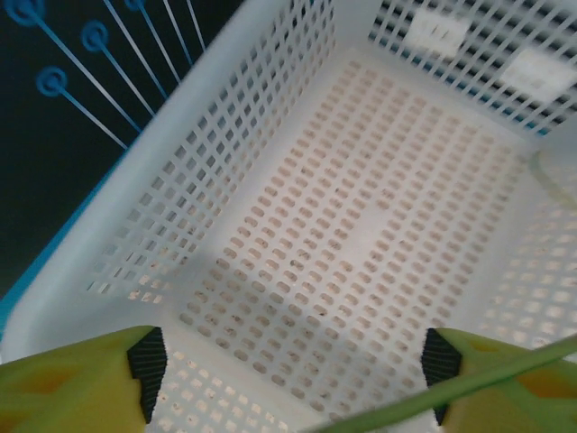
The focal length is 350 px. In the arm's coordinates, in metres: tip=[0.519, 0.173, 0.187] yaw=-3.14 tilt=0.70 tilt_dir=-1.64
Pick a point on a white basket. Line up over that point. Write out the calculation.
White basket: at (321, 203)
Spot straight below the gripper: (280, 314)
Offset right in the image ~ 0.031 m
Offset up in the image ~ 0.084 m
Image right, in the arm's axes = (cos(yaw), sin(yaw)) = (cos(-3.14), sin(-3.14)) = (-1.000, -0.002)
Image up, in the arm's axes = (-sin(yaw), cos(yaw)) = (0.002, -1.000)
Move = offset right * image right + offset up * image up = 0.031 * (-1.000, -0.002) + 0.084 * (0.002, -1.000) = (-0.031, -0.084) m
Target = tip + move = (0.519, 0.173) + (-0.031, -0.084) = (0.488, 0.089) m
Distance to move = sqrt((-0.031)**2 + (-0.084)**2) = 0.090 m
Lined up already (within 0.02 m)? 0.090 >= 0.02, so no
